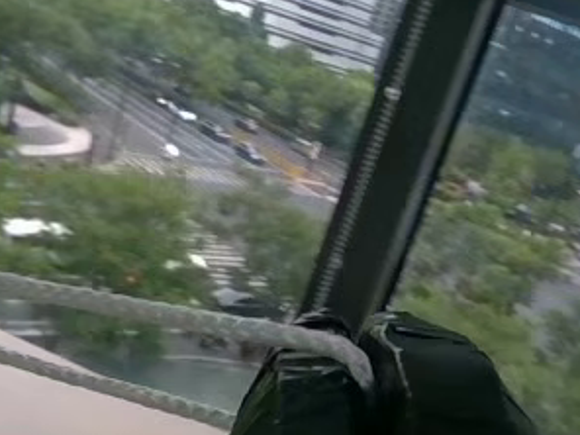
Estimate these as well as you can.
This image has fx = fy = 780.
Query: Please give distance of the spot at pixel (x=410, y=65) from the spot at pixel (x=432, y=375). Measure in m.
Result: 0.70 metres
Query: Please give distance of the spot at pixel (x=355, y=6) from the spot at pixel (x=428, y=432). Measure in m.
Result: 0.88 metres
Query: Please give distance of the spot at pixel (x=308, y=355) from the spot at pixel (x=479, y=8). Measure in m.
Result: 0.70 metres
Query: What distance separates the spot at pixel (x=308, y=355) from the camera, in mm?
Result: 79 millimetres
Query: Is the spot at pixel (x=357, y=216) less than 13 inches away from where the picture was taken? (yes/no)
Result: no
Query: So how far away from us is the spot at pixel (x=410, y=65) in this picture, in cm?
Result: 75 centimetres
